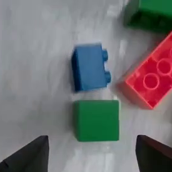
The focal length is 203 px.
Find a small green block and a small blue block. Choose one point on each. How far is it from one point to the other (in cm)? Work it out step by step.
Small green block: at (96, 120), depth: about 14.5 cm
Small blue block: at (91, 67), depth: about 14.3 cm
Difference in the image plane: about 3.8 cm
Depth difference = 14.5 - 14.3 = 0.2 cm
Straight-line distance = sqrt(difference in the image plane^2 + depth difference^2) = sqrt(3.8^2 + 0.2^2) = 3.8 cm
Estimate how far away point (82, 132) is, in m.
0.144
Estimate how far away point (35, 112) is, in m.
0.170
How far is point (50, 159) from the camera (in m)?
0.172
